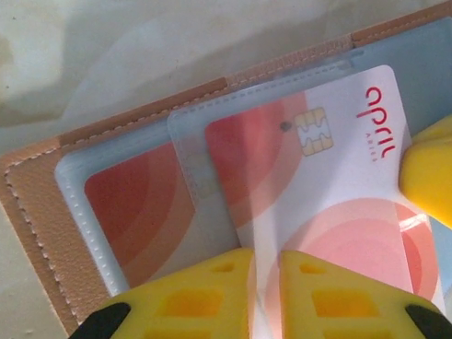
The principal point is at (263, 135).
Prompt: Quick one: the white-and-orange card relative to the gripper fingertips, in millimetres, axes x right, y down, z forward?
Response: 11, -27, 1

